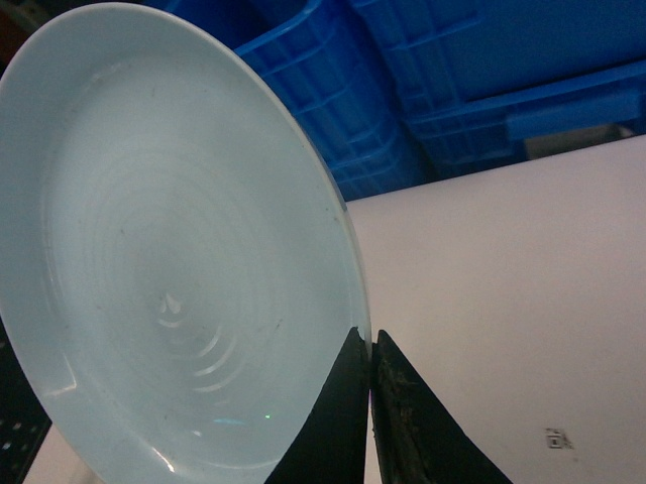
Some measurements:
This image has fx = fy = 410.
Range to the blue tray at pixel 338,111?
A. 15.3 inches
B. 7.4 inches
A
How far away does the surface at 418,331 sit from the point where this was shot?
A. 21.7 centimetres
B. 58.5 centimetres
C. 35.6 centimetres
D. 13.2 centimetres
C
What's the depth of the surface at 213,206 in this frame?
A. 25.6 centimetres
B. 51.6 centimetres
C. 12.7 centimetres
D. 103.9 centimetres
C
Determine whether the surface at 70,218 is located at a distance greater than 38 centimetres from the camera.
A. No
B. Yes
A
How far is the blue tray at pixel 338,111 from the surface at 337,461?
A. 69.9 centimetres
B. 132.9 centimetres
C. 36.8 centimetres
C
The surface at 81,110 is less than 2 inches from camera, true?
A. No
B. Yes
A
